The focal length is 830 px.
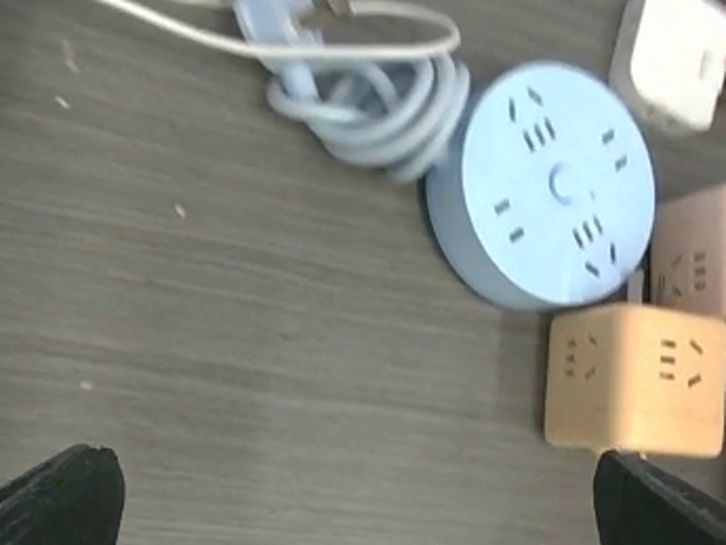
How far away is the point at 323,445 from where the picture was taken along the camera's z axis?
1.052 ft

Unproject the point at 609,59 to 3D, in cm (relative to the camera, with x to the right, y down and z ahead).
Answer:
(11.7, -10.0, 40.1)

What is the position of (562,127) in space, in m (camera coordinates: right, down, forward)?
(0.082, -0.059, 0.347)

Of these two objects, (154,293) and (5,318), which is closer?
(5,318)

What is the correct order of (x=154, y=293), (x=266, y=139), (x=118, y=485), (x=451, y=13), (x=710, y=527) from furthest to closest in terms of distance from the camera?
(x=451, y=13), (x=266, y=139), (x=154, y=293), (x=118, y=485), (x=710, y=527)

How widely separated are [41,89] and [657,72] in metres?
0.27

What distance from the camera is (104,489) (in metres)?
0.14

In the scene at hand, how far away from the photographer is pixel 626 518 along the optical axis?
4.96 inches

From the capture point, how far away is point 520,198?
33.4cm

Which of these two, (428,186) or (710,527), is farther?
(428,186)

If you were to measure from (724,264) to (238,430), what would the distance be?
0.21 m

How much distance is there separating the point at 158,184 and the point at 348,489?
0.451 feet

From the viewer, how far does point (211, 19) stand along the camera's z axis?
12.97 inches

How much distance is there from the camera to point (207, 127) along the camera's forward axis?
0.32 metres

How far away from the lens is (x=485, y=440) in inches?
13.69

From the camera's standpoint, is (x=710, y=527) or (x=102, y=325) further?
(x=102, y=325)

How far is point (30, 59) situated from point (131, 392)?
0.12 meters

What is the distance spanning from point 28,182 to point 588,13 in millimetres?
262

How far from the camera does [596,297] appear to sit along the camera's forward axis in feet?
1.13

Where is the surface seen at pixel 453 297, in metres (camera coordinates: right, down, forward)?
(0.038, 0.011, 0.352)

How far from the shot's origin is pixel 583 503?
36.2cm

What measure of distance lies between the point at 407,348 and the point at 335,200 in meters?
0.07

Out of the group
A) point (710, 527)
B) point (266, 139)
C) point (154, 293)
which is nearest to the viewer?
point (710, 527)
